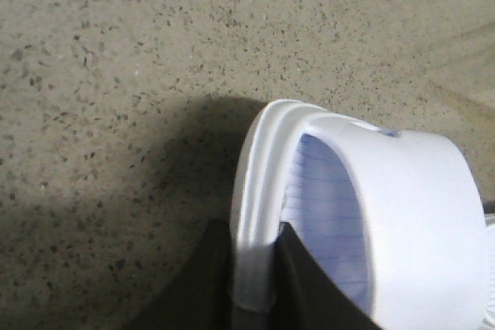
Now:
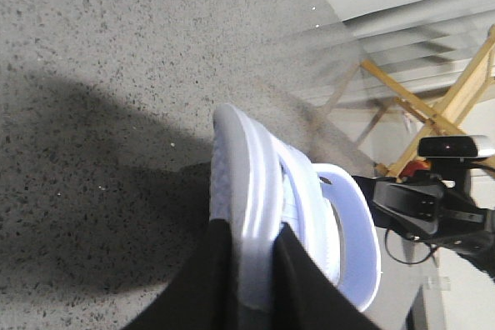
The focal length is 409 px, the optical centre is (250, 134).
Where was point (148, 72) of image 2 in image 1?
[371, 74]
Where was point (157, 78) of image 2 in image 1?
[379, 80]
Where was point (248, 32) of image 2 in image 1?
[448, 29]
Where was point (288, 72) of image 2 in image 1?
[490, 67]
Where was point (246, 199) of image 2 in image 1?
moved
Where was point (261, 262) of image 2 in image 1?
moved
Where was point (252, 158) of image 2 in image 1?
moved
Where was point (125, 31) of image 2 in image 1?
[351, 38]
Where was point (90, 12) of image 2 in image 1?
[325, 25]
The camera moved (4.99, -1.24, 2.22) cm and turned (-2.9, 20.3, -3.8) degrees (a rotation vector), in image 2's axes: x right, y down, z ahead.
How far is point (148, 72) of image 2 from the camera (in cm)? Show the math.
Match in image 1: (371, 74)
Lens distortion: small
Without the rotation = (371, 74) rotated by (2.9, -20.3, 3.8) degrees = (227, 59)
Parallax in x = 227 − 148 = 79 px
Pixels from centre = 227 − 250 = -23 px
Depth = (focal length × move right − pixels from centre × move ahead) / parallax = (409 × 4.99 − (-23) × 2.22) / 79 = (2040.91 − (-51.06)) / 79 = 2091.97 / 79 = 26.5 cm
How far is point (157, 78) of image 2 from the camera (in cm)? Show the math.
Match in image 1: (379, 80)
Lens distortion: small
Without the rotation = (379, 80) rotated by (2.9, -20.3, 3.8) degrees = (234, 65)
Parallax in x = 234 − 157 = 77 px
Pixels from centre = 234 − 250 = -16 px
Depth = (focal length × move right − pixels from centre × move ahead) / parallax = (409 × 4.99 − (-16) × 2.22) / 77 = (2040.91 − (-35.52)) / 77 = 2076.43 / 77 = 27.0 cm
